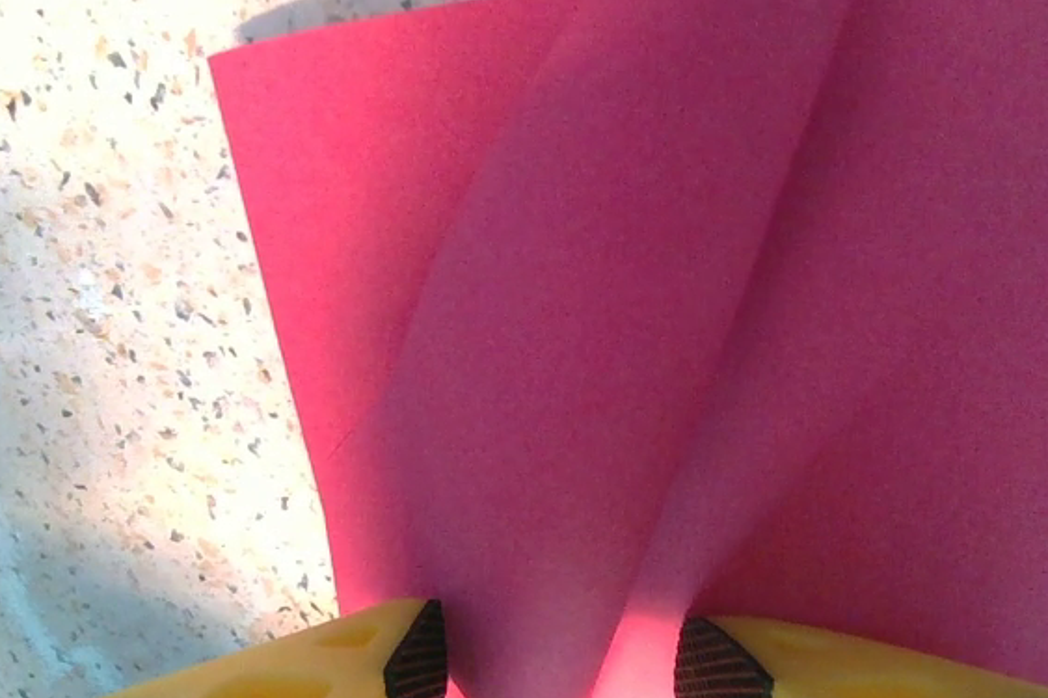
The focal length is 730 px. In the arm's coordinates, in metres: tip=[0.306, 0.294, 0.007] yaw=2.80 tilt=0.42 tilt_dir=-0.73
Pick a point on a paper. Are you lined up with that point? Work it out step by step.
Paper: at (713, 281)
Spot straight below the gripper: (577, 635)
Offset right in the picture: about 0.015 m
Offset up in the picture: about 0.047 m
Picture right, in the arm's axes = (cos(yaw), sin(yaw)) = (cos(2.80), sin(2.80)) = (-0.942, 0.335)
Picture up, in the arm's axes = (-sin(yaw), cos(yaw)) = (-0.335, -0.942)
Move = offset right * picture right + offset up * picture up = 0.015 * (-0.942, 0.335) + 0.047 * (-0.335, -0.942) = (-0.030, -0.039) m
Goal = tip + move = (0.306, 0.294) + (-0.030, -0.039) = (0.276, 0.255) m
Distance to move = sqrt((-0.030)^2 + (-0.039)^2) = 0.049 m
Lined up (within 0.02 m)? 0.049 >= 0.02, so no
